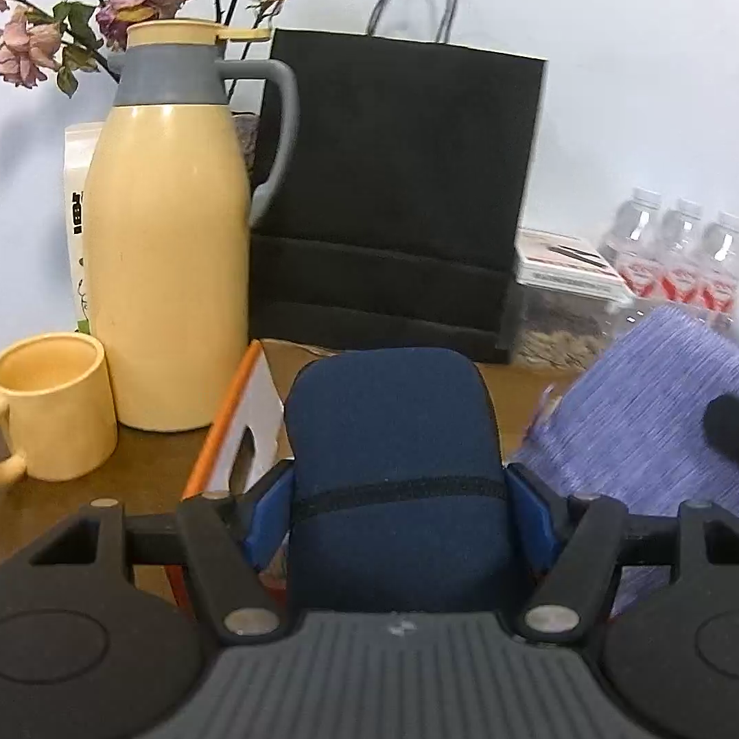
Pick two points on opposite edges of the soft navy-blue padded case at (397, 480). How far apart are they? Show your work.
Real size: about 5.8 cm
Opposite edges: (291, 480), (506, 480)
Size in pixels = 506 - 291 = 215 px
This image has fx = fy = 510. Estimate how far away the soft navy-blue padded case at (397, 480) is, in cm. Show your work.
Distance from the camera = focal length * real size / size in pixels = 510 * 5.8 / 215 = 13.8 cm
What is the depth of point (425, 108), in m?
0.416
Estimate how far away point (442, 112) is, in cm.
41.5
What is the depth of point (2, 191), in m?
0.542
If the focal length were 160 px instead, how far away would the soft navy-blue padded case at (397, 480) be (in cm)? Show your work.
Distance from the camera = focal length * real size / size in pixels = 160 * 5.8 / 215 = 4.3 cm
